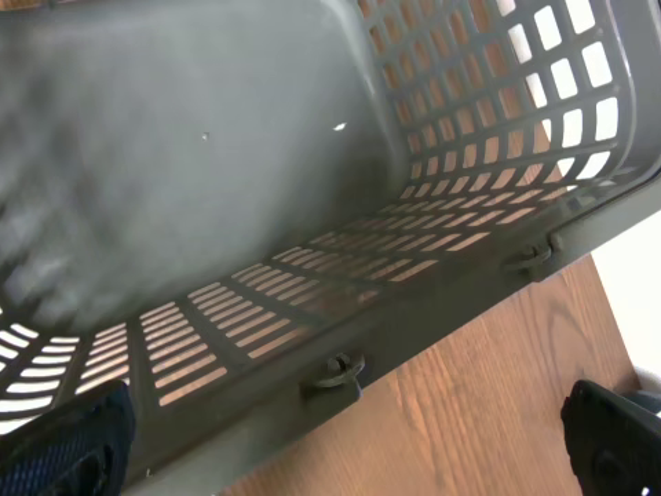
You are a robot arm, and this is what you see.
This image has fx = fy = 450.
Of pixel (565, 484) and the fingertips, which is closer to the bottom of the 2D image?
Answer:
pixel (565, 484)
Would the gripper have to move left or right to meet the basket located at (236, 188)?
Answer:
left
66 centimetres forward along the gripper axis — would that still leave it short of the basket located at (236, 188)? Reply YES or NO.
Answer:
NO
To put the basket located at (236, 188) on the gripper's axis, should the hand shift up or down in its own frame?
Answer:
down
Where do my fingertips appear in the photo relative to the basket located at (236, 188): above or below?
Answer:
below
